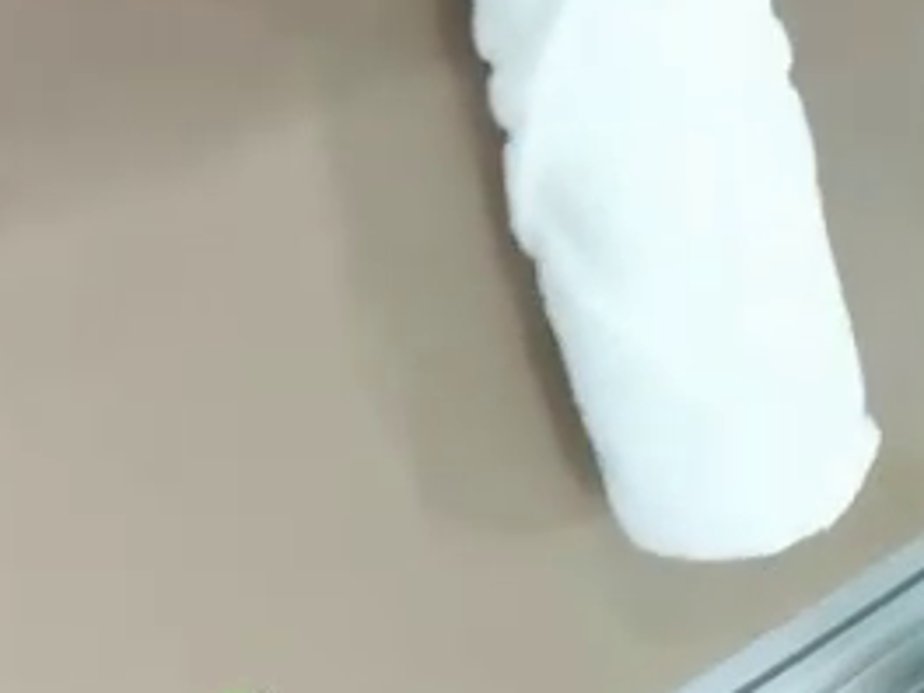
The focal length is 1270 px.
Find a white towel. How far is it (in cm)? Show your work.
Location: (666, 204)
Edge pixels: (512, 212), (809, 144)
Size in the image = sqrt((809 - 512)**2 + (212 - 144)**2) = 305 px
Physical size ~ 8.2 cm
Distance = focal length * physical size / size in the image = 1270 * 8.2 / 305 = 34.1 cm
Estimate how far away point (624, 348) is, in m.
0.333
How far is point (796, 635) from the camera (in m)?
0.633
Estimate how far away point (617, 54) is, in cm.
31.2
